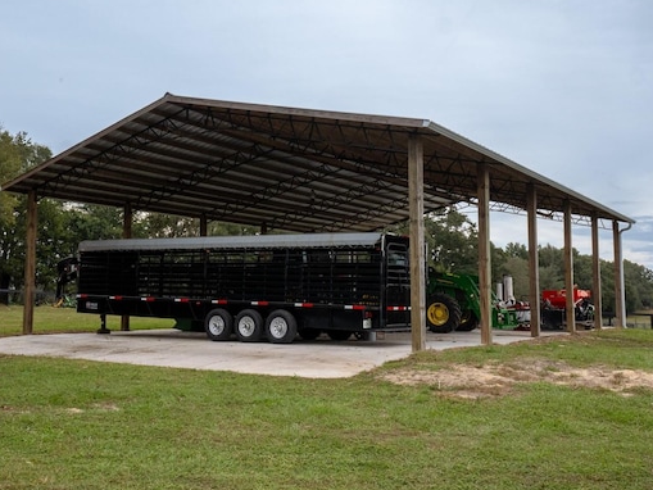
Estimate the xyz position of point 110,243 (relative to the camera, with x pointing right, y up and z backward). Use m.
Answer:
(-6.63, 0.06, -21.23)

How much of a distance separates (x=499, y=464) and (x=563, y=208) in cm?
2045

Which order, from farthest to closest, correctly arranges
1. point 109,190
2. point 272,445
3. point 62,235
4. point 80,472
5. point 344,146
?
point 62,235, point 109,190, point 344,146, point 272,445, point 80,472

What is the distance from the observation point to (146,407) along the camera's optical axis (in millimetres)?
8321

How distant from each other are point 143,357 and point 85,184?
9.36 metres

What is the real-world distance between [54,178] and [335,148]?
8626 millimetres

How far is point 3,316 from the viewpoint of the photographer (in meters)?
34.0

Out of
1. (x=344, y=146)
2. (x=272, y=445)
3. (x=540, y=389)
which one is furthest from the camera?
(x=344, y=146)

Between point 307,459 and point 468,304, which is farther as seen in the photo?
point 468,304

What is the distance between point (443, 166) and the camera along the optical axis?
71.2 ft

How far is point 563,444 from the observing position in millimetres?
6798

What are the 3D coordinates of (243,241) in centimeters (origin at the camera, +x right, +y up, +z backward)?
(-230, 9, -1923)

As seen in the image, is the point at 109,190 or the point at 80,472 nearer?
the point at 80,472

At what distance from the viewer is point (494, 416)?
8081 millimetres

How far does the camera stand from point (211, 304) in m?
19.6

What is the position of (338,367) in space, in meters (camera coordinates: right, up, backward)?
(0.21, -2.23, -12.83)

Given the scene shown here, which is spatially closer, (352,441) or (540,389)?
(352,441)

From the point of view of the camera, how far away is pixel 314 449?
648 centimetres

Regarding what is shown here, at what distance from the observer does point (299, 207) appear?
2974 centimetres

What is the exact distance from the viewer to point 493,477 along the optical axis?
5662 mm

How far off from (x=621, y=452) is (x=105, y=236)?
56867mm

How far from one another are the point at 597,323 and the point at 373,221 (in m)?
11.3

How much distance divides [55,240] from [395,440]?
5573 cm
